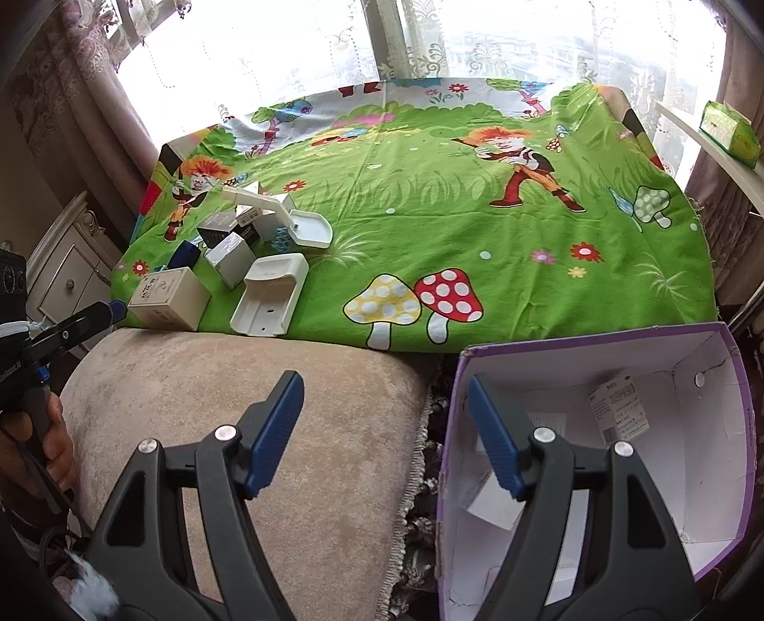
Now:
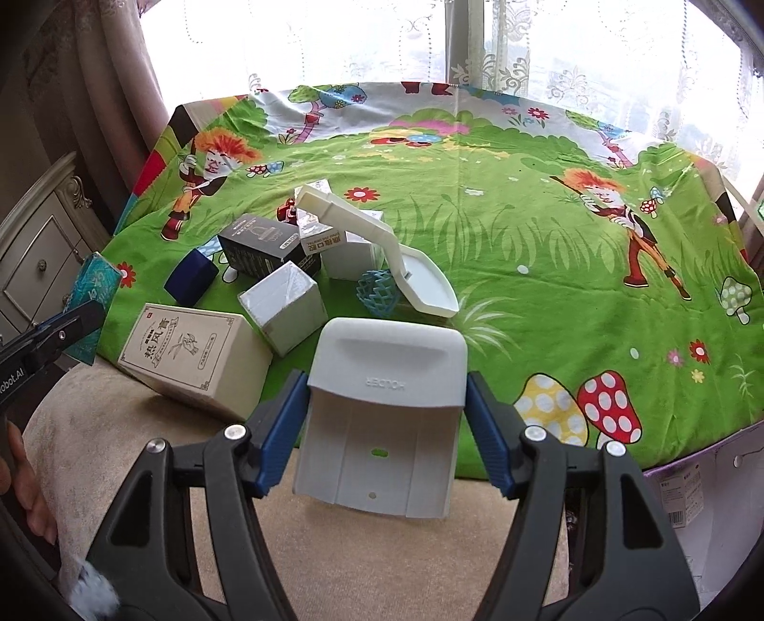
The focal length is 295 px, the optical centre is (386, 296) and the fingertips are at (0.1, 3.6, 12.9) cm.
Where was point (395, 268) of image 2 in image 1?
[286, 223]
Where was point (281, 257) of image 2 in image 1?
[229, 231]
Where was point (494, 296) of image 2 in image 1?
[363, 232]
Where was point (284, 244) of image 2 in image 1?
[231, 223]
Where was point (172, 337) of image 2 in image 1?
[155, 285]
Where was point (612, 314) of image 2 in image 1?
[464, 228]
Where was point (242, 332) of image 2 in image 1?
[187, 273]
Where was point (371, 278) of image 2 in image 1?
[277, 232]
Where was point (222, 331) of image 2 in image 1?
[178, 276]
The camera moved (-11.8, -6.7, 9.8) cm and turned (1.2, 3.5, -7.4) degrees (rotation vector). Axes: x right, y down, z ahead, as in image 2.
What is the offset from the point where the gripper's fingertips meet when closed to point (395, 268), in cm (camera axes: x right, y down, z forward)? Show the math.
In image 1: (286, 223)
Lens distortion: too large to triangulate
Depth ≈ 18.6 cm
Right of the camera = (x − centre x) × depth / focal length = (395 − 386) × 18.6 / 295 = 0.6 cm
Down from the camera = (y − centre y) × depth / focal length = (268 − 296) × 18.6 / 295 = -1.8 cm
From the fingertips = (right, down, depth) − fingertips = (0.6, -1.8, 18.6) − (0.1, 3.6, 12.9) = (0.5, -5.4, 5.7) cm
If I closed now, would that point be between the fingertips? no
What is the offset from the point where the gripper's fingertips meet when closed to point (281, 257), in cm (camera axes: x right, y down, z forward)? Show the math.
In image 1: (229, 231)
Lens distortion: too large to triangulate
Depth ≈ 19.4 cm
Right of the camera ≈ -7.3 cm
Down from the camera ≈ -2.7 cm
From the fingertips = (right, down, depth) − fingertips = (-7.3, -2.7, 19.4) − (0.1, 3.6, 12.9) = (-7.4, -6.3, 6.5) cm
If I closed now, would that point be between the fingertips? no
